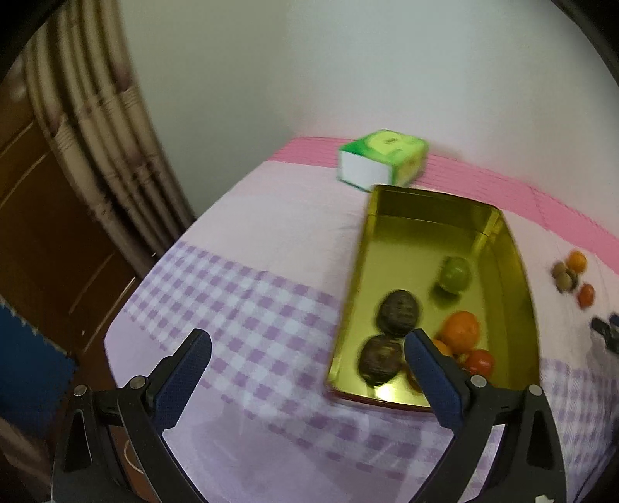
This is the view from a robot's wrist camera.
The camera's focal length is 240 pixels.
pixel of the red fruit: (480, 362)
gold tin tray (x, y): (422, 240)
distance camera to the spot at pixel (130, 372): 18.9 cm
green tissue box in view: yes
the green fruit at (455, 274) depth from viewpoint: 19.2 cm
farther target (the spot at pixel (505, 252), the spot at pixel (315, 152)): the spot at pixel (315, 152)
